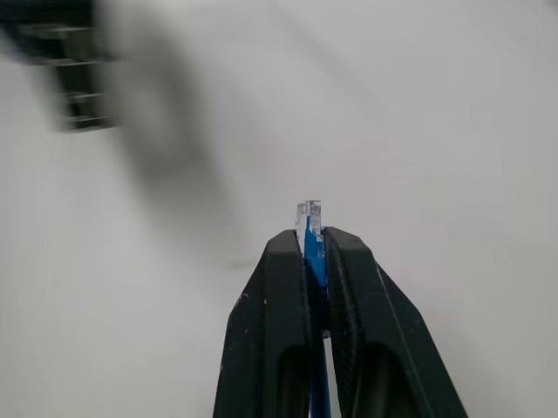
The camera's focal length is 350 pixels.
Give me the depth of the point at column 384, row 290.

From the viewpoint of this photo, the point at column 384, row 290 is 0.067 meters away.

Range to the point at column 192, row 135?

The point at column 192, row 135 lies at roughly 0.196 meters from the camera.

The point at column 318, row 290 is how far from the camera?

The distance from the camera to the point at column 318, row 290 is 0.081 meters.

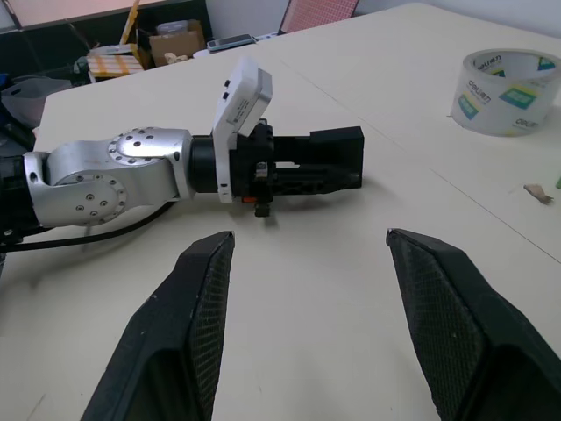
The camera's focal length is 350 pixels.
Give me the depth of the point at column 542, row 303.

From the viewpoint of this photo, the point at column 542, row 303 is 0.222 meters away.

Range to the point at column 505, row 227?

The point at column 505, row 227 lies at roughly 0.272 meters from the camera.

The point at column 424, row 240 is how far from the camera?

The distance from the camera to the point at column 424, row 240 is 0.086 meters.

